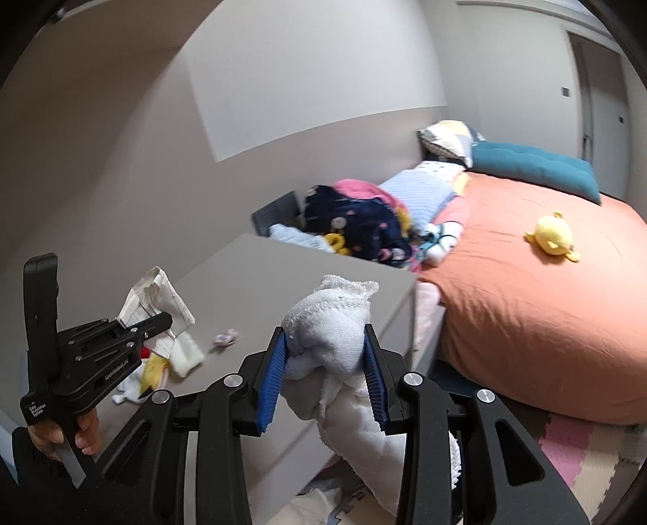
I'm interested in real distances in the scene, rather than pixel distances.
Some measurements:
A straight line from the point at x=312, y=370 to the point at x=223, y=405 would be 0.06 metres long.
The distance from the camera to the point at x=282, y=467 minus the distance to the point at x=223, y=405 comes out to 0.15 metres.
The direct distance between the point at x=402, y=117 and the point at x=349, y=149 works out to 0.65 metres.
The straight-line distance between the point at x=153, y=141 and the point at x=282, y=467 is 0.66 metres.
